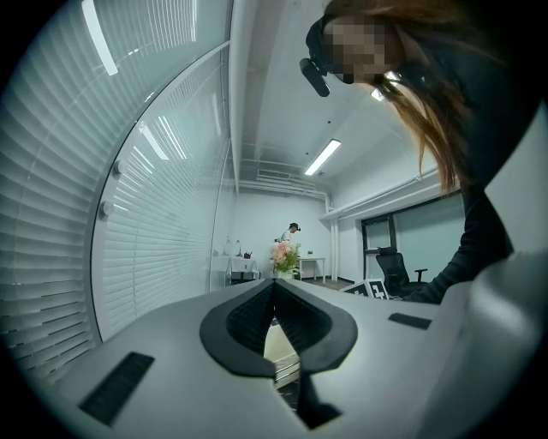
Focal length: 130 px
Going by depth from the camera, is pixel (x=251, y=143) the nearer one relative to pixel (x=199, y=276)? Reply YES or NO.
NO
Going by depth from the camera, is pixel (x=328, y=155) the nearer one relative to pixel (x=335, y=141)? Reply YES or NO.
NO
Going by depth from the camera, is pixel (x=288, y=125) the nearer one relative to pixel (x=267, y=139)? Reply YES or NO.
YES
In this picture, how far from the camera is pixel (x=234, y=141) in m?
1.69 m
